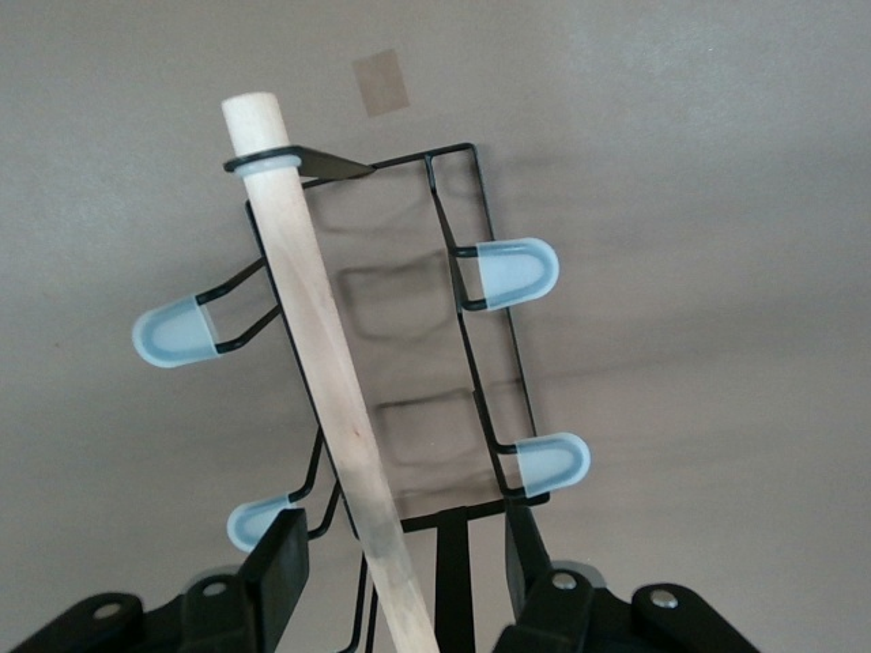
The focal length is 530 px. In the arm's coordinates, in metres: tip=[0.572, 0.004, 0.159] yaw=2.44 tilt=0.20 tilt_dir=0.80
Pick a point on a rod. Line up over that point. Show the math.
Rod: pixel (321, 328)
Going straight down, the gripper lands at: (426, 356)
Offset right in the image ≈ -0.023 m
Offset up in the image ≈ 0.063 m
Image right, in the arm's axes = (cos(yaw), sin(yaw)) = (cos(2.44), sin(2.44)) = (-0.764, 0.645)
Image up, in the arm's axes = (-sin(yaw), cos(yaw)) = (-0.645, -0.764)
Move = offset right × image right + offset up × image up = -0.023 × (-0.764, 0.645) + 0.063 × (-0.645, -0.764) = (-0.023, -0.063) m
Target = tip + move = (0.572, 0.004) + (-0.023, -0.063) = (0.549, -0.059) m
Length of the move = √((-0.023)² + (-0.063)²) = 0.067 m
Lined up before the move (within 0.02 m)? 0.067 ≥ 0.02, so no
